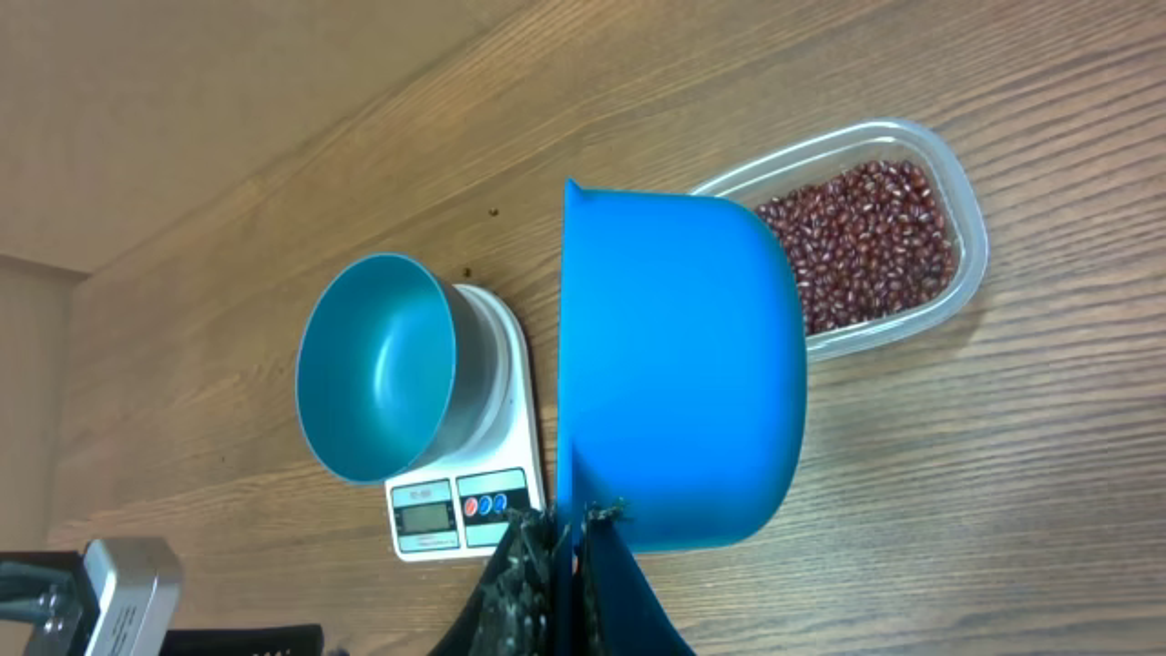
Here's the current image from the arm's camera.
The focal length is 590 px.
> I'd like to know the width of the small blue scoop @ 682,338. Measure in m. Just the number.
0.042
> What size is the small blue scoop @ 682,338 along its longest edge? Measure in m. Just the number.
0.064
